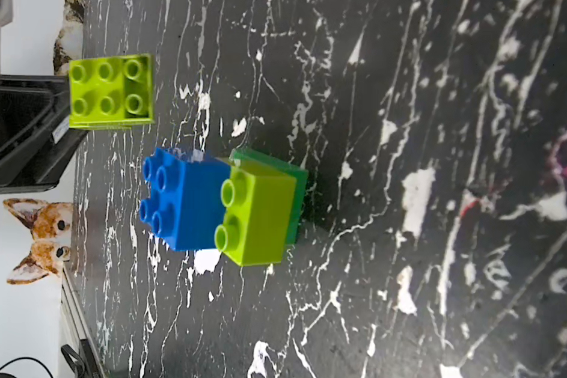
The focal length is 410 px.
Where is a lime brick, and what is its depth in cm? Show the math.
Location: (109, 82)
Edges: (70, 93), (152, 90)
Size in pixels = √((152 - 70)² + (93 - 90)²) = 82 px
Actual size ≈ 4.2 cm
Distance from the camera = focal length · actual size / size in pixels = 410 · 4.2 / 82 = 21.0 cm
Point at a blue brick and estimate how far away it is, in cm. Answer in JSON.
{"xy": [181, 210], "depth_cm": 14.4}
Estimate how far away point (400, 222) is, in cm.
13.4
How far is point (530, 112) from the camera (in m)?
0.102
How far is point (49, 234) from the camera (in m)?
0.695
